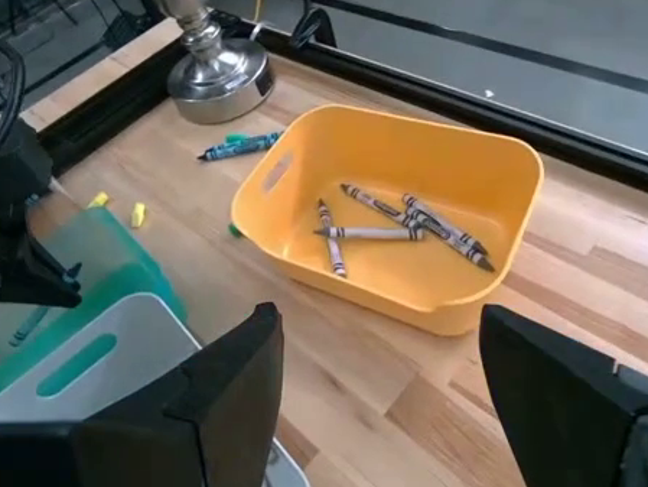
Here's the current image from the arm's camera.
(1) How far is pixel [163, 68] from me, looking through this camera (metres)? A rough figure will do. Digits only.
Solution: 0.63
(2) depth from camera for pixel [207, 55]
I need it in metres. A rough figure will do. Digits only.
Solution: 0.54
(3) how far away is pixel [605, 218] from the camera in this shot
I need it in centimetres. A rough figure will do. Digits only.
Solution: 37
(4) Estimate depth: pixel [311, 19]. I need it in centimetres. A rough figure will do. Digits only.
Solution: 59
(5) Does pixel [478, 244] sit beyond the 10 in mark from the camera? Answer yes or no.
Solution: Yes
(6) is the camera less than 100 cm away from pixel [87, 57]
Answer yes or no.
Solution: No
